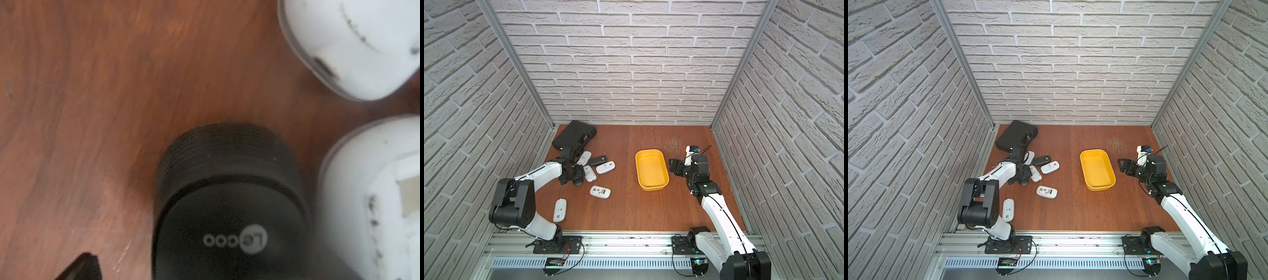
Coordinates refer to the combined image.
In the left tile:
the white mouse @ <407, 214> distance from fingertips = 2.8 in.
